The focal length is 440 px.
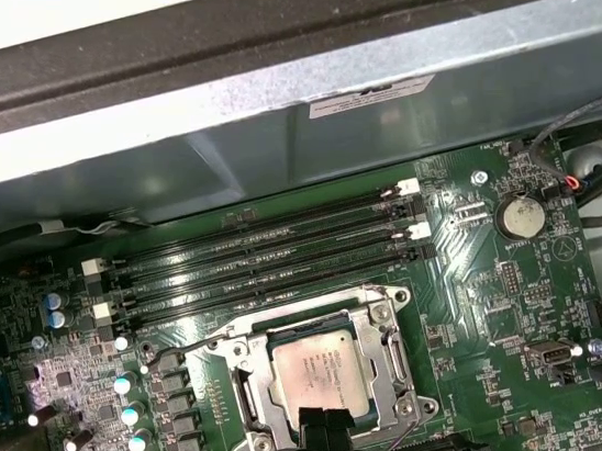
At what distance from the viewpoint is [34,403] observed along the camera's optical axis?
20.4 centimetres

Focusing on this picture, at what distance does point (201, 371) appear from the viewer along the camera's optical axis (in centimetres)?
20.6

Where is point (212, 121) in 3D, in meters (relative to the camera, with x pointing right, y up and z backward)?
(-0.013, 0.015, -0.065)

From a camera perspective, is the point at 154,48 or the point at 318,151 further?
the point at 318,151

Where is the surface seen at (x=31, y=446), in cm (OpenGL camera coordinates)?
(-12.5, -10.2, -19.2)

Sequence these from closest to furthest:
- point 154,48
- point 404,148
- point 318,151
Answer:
1. point 154,48
2. point 318,151
3. point 404,148

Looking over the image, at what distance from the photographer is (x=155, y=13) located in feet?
0.205

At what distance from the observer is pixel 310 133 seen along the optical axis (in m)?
0.126

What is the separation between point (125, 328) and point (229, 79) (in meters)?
0.170

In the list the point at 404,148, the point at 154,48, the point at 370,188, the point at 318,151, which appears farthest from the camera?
the point at 370,188

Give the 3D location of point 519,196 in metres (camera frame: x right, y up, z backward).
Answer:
(0.105, 0.014, -0.211)

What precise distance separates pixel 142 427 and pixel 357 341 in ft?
0.369

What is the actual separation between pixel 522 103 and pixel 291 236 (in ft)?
0.361

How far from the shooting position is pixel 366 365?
0.663ft

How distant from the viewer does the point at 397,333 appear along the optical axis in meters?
0.204

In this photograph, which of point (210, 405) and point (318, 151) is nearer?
point (318, 151)

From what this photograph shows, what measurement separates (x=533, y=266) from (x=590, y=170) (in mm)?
64

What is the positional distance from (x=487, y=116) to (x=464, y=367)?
119 millimetres

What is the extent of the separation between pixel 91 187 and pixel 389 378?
152 millimetres

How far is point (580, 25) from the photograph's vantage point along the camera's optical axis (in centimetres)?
6.7

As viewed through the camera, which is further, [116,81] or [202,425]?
[202,425]

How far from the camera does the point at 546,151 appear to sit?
0.217 meters

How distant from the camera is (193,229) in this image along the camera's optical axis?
21.0cm
